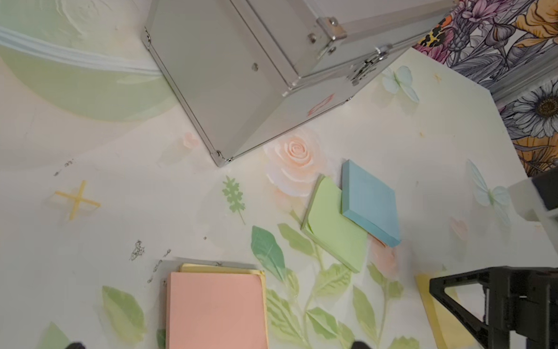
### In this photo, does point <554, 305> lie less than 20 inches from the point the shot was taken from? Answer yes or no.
yes

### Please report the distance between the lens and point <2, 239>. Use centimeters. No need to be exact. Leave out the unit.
19

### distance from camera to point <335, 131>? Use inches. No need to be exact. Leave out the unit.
18

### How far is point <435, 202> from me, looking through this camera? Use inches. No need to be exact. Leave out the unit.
20

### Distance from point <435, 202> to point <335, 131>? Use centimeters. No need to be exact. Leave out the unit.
19

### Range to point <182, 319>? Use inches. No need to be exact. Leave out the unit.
9

